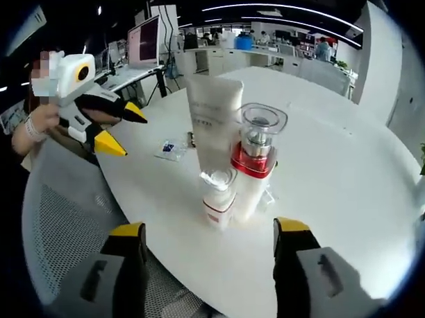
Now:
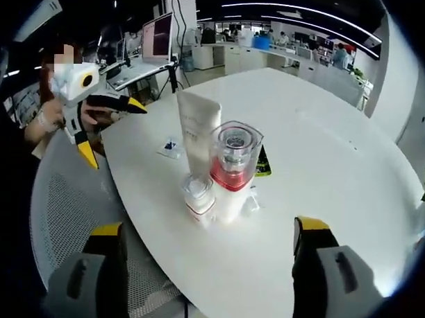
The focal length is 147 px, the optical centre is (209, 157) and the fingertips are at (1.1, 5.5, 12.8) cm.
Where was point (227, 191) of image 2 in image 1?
[253, 179]
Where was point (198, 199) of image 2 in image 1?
[224, 192]
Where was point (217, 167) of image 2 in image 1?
[239, 153]
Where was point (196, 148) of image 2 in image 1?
[211, 137]
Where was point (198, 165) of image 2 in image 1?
[214, 157]
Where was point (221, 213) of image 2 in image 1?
[240, 209]
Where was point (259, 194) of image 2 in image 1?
[272, 186]
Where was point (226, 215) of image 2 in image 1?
[247, 209]
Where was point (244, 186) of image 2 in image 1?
[270, 172]
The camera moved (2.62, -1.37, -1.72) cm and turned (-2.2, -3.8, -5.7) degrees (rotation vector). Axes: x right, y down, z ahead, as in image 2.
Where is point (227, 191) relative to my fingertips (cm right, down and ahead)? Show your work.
Match in image 1: (253, 179)
Lens distortion: small
Corrected for the turn = (253, 179) rotated by (2.2, 3.8, 5.7) degrees = (261, 178)
Disparity in x = 261 - 227 = 34 px
Pixels from centre = 261 - 209 = 52 px
Depth = (focal length * move right - pixels from centre * move ahead) / disparity = (147 * 2.62 - 52 * (-1.72)) / 34 = (385.14 - (-89.44)) / 34 = 474.58 / 34 = 14.0 cm
Right of the camera = (x - centre x) * depth / focal length = (227 - 209) * 14.0 / 147 = 1.7 cm
Down from the camera = (y - centre y) * depth / focal length = (191 - 157) * 14.0 / 147 = 3.2 cm
From the fingertips = (right, down, depth) - fingertips = (1.7, 3.2, 14.0) - (1.1, 5.5, 12.8) = (0.6, -2.3, 1.2) cm
Would the fingertips close on that exact spot? no
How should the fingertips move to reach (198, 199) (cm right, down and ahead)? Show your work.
Match in image 1: (224, 192)
Lens distortion: small
Corrected for the turn = (224, 192) rotated by (2.2, 3.8, 5.7) degrees = (230, 188)
Disparity in x = 230 - 198 = 32 px
Pixels from centre = 230 - 209 = 21 px
Depth = (focal length * move right - pixels from centre * move ahead) / disparity = (147 * 2.62 - 21 * (-1.72)) / 32 = (385.14 - (-36.12)) / 32 = 421.26 / 32 = 13.2 cm
Right of the camera ≈ -1.1 cm
Down from the camera ≈ 3.9 cm
From the fingertips = (right, down, depth) - fingertips = (-1.1, 3.9, 13.2) - (1.1, 5.5, 12.8) = (-2.2, -1.6, 0.4) cm
Would the fingertips close on that exact spot? maybe
